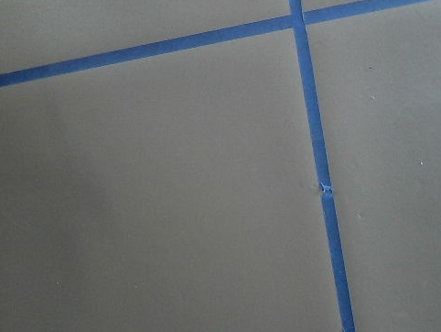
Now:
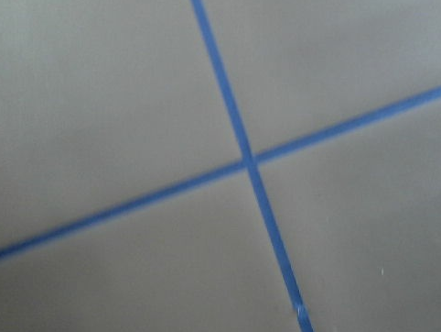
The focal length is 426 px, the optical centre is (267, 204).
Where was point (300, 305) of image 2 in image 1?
[327, 185]
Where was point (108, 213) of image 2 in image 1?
[132, 53]
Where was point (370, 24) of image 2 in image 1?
out of view
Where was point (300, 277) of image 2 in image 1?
[332, 155]
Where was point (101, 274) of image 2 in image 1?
[117, 120]
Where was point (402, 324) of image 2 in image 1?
[429, 219]
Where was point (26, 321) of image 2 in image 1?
[30, 158]
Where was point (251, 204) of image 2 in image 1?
[292, 68]
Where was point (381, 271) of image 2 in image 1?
[420, 162]
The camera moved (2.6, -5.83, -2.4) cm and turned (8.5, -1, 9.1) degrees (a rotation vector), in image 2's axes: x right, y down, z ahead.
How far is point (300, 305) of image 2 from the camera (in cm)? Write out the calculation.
Same point in image 1: (327, 185)
Lens distortion: small
Corrected for the turn = (327, 185) rotated by (-8.5, 1, -9.1) degrees = (336, 238)
Parallax in y = 238 - 305 = -67 px
Pixels from centre = 238 - 204 = 34 px
Depth = (focal length * move down - pixels from centre * move ahead) / parallax = (426 * (-5.83) - 34 * (-2.4)) / (-67) = (-2483.58 - (-81.6)) / (-67) = -2401.98 / (-67) = 35.9 cm
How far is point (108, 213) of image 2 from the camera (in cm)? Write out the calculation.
Same point in image 1: (132, 53)
Lens distortion: small
Corrected for the turn = (132, 53) rotated by (-8.5, 1, -9.1) degrees = (128, 143)
Parallax in y = 143 - 213 = -70 px
Pixels from centre = 143 - 204 = -61 px
Depth = (focal length * move down - pixels from centre * move ahead) / parallax = (426 * (-5.83) - (-61) * (-2.4)) / (-70) = (-2483.58 - 146.4) / (-70) = -2629.98 / (-70) = 37.6 cm
